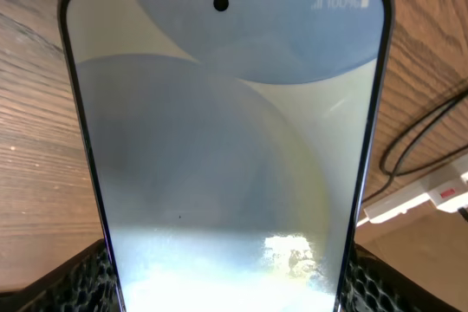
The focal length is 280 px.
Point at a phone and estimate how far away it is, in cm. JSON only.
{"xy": [226, 87], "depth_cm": 6.7}
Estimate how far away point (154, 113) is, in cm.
7.0
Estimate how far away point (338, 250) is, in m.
0.082
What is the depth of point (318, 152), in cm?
7.3
